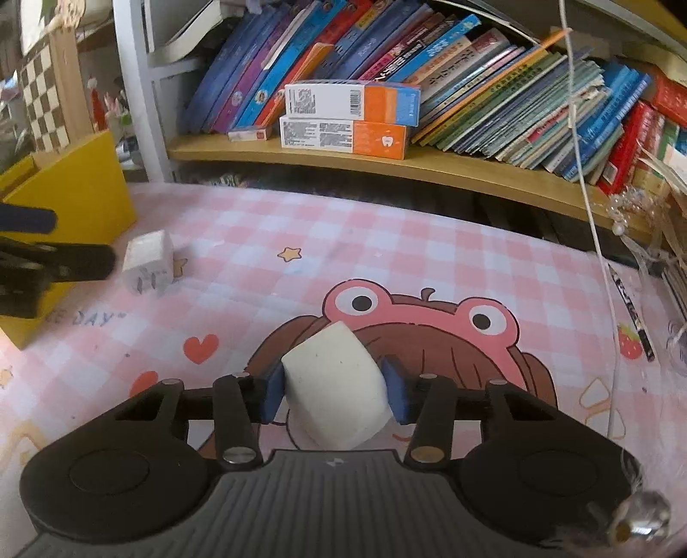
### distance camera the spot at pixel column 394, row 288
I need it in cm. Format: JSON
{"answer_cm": 23.5}

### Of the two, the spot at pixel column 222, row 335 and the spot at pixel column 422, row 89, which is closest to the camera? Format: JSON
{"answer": "spot at pixel column 222, row 335"}

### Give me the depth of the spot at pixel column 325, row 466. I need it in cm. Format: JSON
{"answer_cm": 5.3}

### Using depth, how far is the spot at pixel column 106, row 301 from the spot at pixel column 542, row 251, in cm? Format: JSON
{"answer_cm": 40.9}

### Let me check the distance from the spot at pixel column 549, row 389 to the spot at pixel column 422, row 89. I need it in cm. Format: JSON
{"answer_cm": 32.4}

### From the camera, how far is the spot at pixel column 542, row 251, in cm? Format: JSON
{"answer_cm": 26.5}

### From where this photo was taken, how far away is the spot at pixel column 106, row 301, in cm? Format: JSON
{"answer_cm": 23.2}

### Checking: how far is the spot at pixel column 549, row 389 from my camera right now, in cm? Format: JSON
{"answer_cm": 16.3}

